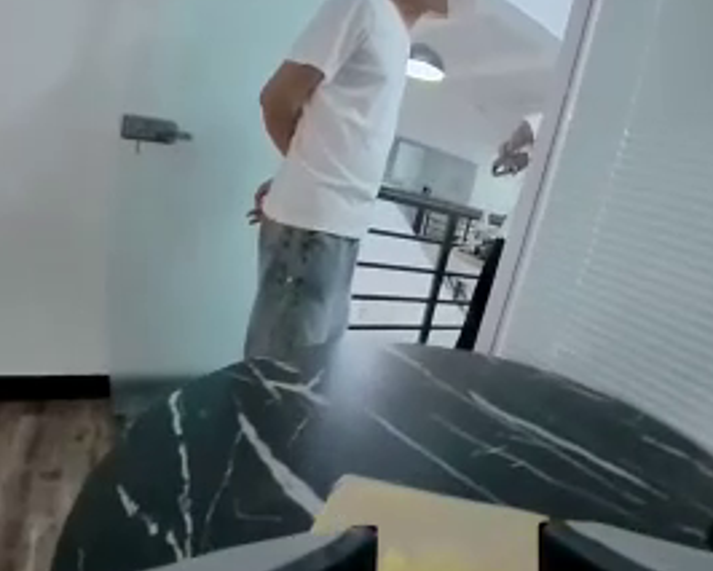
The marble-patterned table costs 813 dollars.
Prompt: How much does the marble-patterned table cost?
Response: 813 dollars

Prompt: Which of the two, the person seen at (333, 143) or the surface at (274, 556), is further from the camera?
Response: the person seen at (333, 143)

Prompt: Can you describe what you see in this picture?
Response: A round dark marble-patterned table with a pale yellow object at its near edge stands in front of a person in a white T-shirt, with a railing, a frosted glass panel and a white blind around them.

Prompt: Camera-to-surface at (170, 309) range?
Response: approx. 1.50 meters

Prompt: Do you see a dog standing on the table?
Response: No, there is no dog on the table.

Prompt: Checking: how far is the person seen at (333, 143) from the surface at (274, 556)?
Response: approx. 0.99 meters

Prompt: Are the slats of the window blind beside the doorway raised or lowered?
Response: The blind is lowered.

